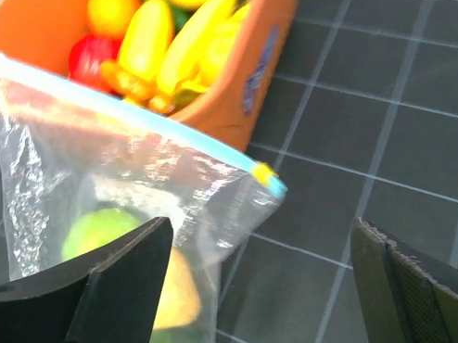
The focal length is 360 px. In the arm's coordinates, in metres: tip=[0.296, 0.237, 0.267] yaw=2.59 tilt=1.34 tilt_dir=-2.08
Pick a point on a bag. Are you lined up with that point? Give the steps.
Bag: pixel (94, 166)
Where the gripper would land if it went straight down: (304, 313)
Error right in the picture ≈ -0.161 m
Error up in the picture ≈ 0.101 m
Picture right, in the arm's axes = (cos(yaw), sin(yaw)) = (cos(2.59), sin(2.59)) = (-0.852, 0.524)
Picture up, in the arm's axes = (-sin(yaw), cos(yaw)) = (-0.524, -0.852)
Move = error right × picture right + error up × picture up = -0.161 × (-0.852, 0.524) + 0.101 × (-0.524, -0.852) = (0.084, -0.170) m
New position = tip + move = (0.296, 0.237) + (0.084, -0.170) = (0.380, 0.067) m
Length of the move = √(0.084² + (-0.170)²) = 0.190 m
Lined up (within 0.02 m)? 0.190 ≥ 0.02, so no
